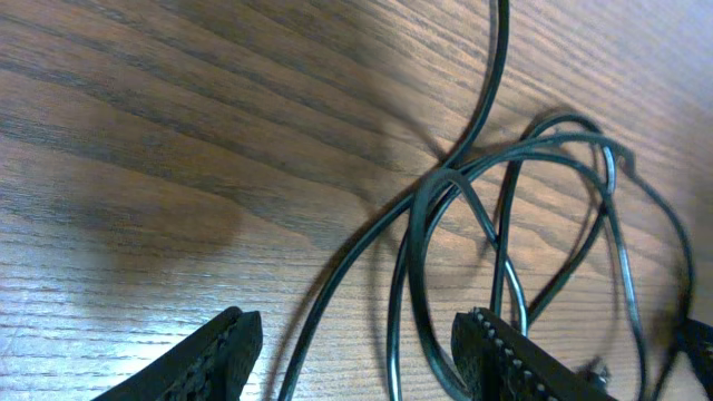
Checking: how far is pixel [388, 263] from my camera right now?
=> 14.7 cm
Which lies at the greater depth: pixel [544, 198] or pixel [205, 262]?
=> pixel [544, 198]
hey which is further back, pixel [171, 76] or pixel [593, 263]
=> pixel [593, 263]
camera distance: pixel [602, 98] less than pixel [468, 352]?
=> no
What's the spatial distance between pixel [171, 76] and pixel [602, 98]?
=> 21.6 cm
